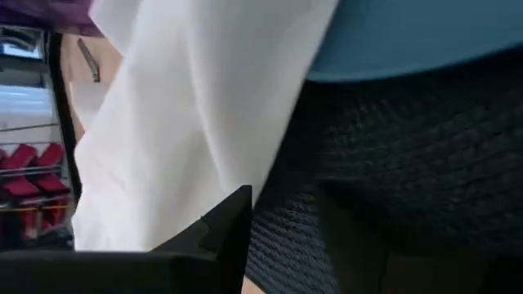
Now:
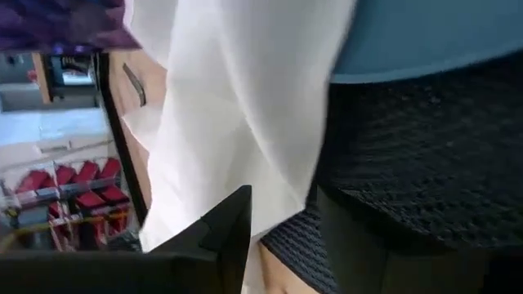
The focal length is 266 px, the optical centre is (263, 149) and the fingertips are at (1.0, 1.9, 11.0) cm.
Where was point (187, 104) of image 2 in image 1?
[143, 95]
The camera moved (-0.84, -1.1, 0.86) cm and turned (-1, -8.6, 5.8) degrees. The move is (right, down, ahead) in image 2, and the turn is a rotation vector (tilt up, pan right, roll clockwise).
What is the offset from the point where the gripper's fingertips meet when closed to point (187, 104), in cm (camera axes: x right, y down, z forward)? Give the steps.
Same point in image 1: (143, 95)
Lens distortion: small
Without the rotation = (143, 95) rotated by (1, 8.6, -5.8) degrees = (183, 103)
Shift in x = 183 - 187 = -4 px, too small to triangulate
Depth ~ 16.5 cm
Right of the camera = (x - centre x) * depth / focal length = (187 - 263) * 16.5 / 266 = -4.7 cm
Down from the camera = (y - centre y) * depth / focal length = (104 - 149) * 16.5 / 266 = -2.8 cm
Offset = (right, down, depth) - fingertips = (-4.7, -2.8, 16.5) - (1.0, 1.9, 11.0) = (-5.7, -4.7, 5.5) cm
Would closing now pinch that exact spot? no
